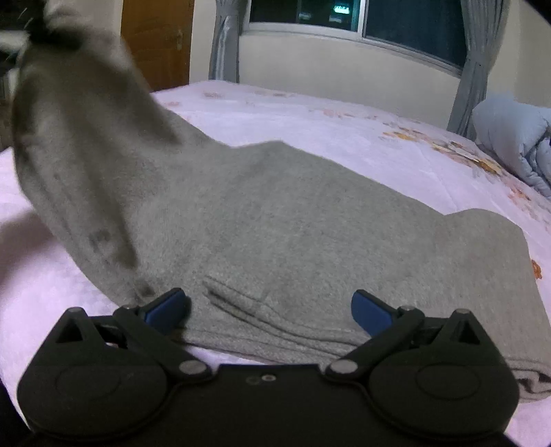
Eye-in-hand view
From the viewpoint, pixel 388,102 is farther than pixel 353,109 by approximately 0.633 metres.
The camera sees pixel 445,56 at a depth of 1.095 metres.
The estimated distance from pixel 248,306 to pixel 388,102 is 1.730 metres.
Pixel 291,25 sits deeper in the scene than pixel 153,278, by 1.162 metres.
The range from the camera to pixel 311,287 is 0.148 metres.
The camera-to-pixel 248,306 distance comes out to 0.130 metres.
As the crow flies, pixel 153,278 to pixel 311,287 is 0.093 metres.
